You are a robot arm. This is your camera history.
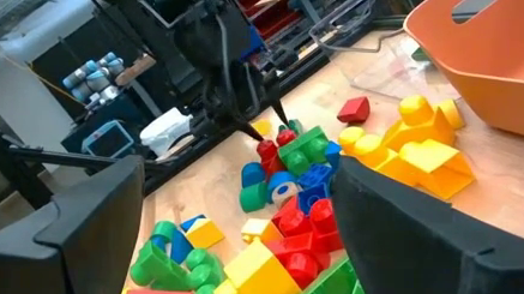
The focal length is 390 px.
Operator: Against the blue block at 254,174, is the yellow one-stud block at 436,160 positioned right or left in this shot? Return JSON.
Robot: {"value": "right"}
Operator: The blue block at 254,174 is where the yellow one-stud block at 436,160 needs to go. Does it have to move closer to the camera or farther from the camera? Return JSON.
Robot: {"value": "farther"}
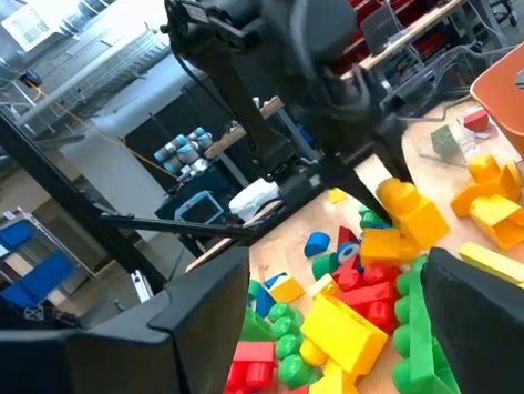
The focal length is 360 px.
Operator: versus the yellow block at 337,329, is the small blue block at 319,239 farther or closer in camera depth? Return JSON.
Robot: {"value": "farther"}
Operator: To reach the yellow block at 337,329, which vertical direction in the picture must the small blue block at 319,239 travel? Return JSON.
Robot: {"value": "down"}
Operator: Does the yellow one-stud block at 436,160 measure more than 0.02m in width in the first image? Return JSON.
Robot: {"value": true}
